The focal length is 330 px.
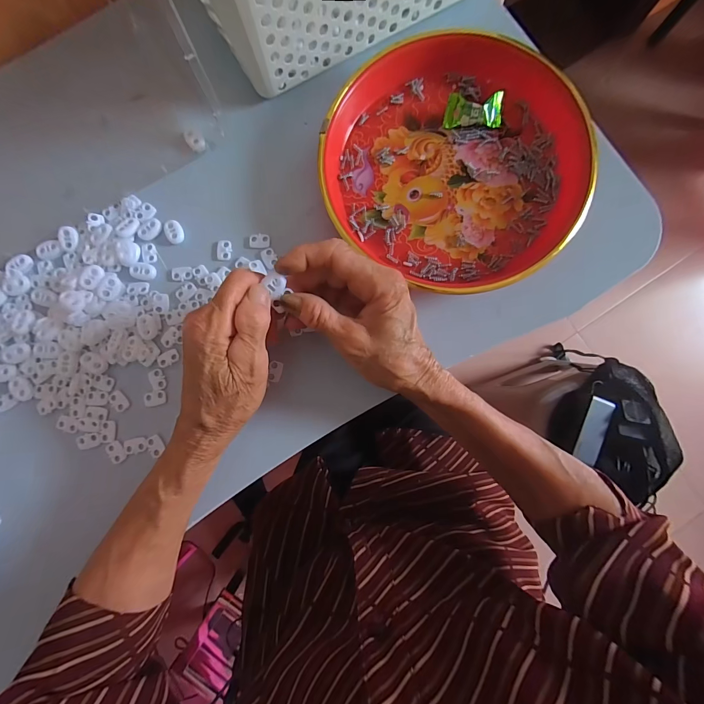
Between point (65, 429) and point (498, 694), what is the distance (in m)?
0.36

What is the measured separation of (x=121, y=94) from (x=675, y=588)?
0.59m

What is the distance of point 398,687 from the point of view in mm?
198

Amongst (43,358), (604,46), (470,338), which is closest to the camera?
(43,358)

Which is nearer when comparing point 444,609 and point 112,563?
point 112,563

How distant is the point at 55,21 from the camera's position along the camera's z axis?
0.32 meters

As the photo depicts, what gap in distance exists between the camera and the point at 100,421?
28.3 centimetres

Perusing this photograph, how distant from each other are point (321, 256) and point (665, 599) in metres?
0.31

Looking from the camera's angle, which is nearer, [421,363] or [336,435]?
[421,363]

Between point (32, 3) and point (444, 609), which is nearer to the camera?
point (444, 609)

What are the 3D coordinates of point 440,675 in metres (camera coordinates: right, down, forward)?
(0.054, 0.198, 0.204)

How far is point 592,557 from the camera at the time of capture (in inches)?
9.44

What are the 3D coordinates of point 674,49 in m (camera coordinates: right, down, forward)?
(1.128, -1.057, 1.167)

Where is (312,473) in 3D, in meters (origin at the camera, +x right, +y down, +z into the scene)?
(-0.047, 0.145, 0.397)

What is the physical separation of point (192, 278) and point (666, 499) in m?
1.46

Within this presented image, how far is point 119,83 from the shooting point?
313 millimetres

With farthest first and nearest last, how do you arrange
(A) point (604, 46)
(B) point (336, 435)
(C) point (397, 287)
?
(A) point (604, 46) > (B) point (336, 435) > (C) point (397, 287)

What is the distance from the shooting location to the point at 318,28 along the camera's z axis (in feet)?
0.87

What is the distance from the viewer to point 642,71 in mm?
1261

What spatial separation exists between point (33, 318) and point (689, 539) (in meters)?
1.59

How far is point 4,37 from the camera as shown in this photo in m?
0.32

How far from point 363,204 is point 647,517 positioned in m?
0.34

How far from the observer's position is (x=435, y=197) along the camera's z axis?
29.6 cm
